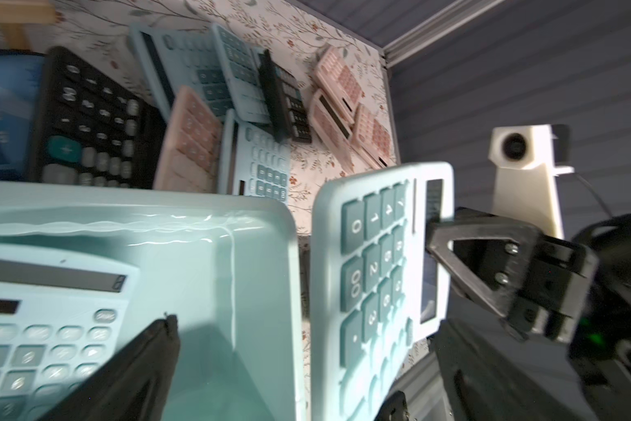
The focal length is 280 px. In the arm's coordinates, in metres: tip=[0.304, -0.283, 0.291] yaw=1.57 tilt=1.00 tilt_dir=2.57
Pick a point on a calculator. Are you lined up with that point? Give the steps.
Calculator: at (24, 329)
Going straight down, the gripper lands at: (303, 332)
Offset right in the image ≈ -0.084 m
Offset up in the image ≈ -0.022 m
Image right, in the arm's axes = (cos(yaw), sin(yaw)) = (cos(1.57), sin(1.57)) = (0.001, 1.000)
Image up, in the arm's axes = (-sin(yaw), cos(yaw)) = (-1.000, 0.001)
Move = offset right × image right + offset up × image up = -0.084 × (0.001, 1.000) + (-0.022) × (-1.000, 0.001) = (0.022, -0.084) m
Target = tip + move = (0.304, -0.283) + (0.022, -0.084) = (0.326, -0.367) m
Length of the move = √(0.022² + (-0.084)²) = 0.087 m
Lined up (within 0.02 m)? 0.087 ≥ 0.02, so no
